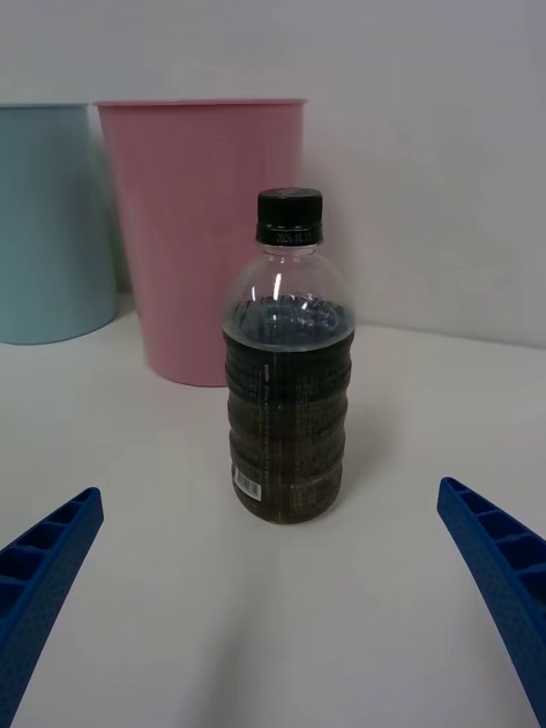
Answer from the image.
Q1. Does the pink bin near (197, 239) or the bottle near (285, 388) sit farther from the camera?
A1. The pink bin.

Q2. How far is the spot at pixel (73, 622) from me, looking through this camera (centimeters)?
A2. Around 21.9 cm.

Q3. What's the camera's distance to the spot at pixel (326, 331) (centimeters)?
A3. Around 21.5 cm.

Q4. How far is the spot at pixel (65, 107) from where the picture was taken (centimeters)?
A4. Around 41.2 cm.

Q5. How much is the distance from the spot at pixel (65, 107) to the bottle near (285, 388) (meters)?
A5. Around 0.371 m.

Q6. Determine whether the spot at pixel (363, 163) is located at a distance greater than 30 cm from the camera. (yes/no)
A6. Yes.

